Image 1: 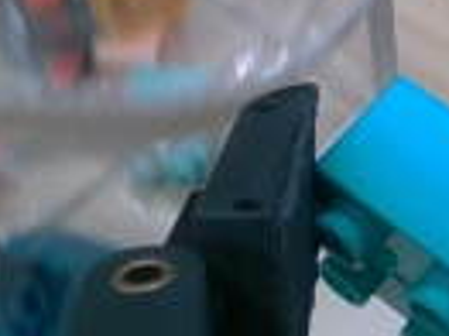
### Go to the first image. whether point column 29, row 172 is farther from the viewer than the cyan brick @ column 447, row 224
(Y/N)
Y

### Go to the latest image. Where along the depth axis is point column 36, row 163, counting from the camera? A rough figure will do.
Close to 304 mm.

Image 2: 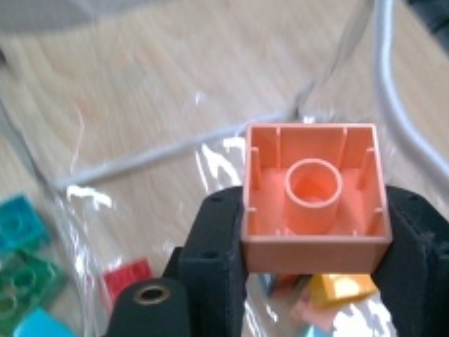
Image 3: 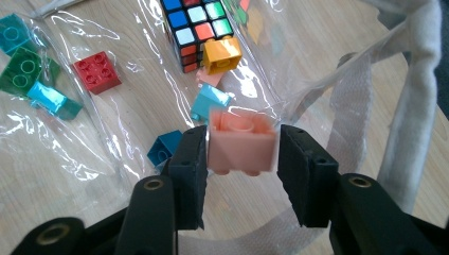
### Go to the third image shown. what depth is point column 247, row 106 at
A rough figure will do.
Approximately 271 mm.

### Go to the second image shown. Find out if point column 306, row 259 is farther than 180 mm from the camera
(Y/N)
N

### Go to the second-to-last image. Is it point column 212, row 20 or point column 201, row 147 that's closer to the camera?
Pretty sure it's point column 201, row 147.

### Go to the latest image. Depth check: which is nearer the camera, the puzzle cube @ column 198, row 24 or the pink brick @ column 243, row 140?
The pink brick is closer.

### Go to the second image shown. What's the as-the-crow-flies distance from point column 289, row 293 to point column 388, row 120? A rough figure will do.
They're about 204 mm apart.

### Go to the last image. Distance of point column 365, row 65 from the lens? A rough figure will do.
Roughly 102 mm.

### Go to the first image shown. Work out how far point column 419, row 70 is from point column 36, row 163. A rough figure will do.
164 mm

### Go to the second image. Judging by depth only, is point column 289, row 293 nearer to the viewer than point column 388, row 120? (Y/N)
N

